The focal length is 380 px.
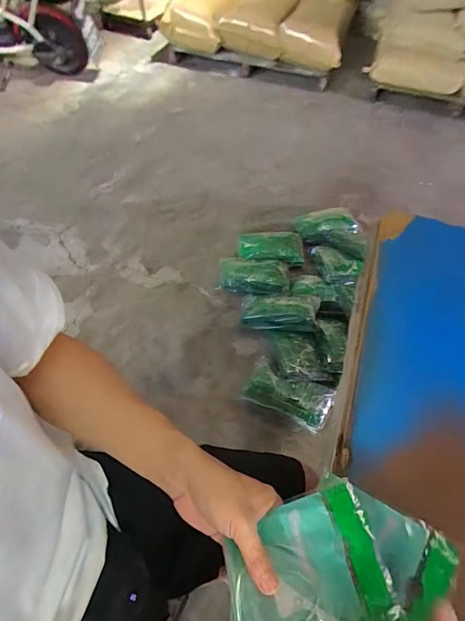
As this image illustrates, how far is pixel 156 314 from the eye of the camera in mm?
1428

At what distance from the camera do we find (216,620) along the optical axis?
83.7 centimetres

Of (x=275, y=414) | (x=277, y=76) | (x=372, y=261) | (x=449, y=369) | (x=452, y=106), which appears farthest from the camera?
(x=277, y=76)

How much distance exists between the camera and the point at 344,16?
177.4 centimetres

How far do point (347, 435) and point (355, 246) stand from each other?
44.05 inches

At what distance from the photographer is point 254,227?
1.593 metres

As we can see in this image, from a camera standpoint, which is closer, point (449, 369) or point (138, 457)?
point (138, 457)

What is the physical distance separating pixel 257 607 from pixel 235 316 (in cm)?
106.9

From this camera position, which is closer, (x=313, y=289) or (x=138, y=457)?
(x=138, y=457)

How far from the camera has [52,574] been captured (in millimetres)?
364

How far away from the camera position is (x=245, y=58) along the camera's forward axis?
8.055 feet

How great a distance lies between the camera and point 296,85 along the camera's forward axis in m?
2.121

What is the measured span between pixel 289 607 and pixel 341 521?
3.28 inches

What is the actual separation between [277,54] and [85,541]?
98.86 inches

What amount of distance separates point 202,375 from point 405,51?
6.137 ft

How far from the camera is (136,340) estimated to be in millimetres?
1359

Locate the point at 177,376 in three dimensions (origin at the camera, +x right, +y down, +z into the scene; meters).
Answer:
(-0.179, 0.219, 1.258)

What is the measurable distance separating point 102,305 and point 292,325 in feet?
2.313

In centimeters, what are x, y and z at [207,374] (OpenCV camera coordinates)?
(-8.2, 21.0, 125.1)

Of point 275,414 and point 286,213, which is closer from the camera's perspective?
point 275,414

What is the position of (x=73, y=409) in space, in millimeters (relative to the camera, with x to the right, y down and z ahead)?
(-162, 102, 396)

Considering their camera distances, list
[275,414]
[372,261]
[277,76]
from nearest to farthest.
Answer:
1. [372,261]
2. [275,414]
3. [277,76]

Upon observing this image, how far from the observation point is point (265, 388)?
3.768ft
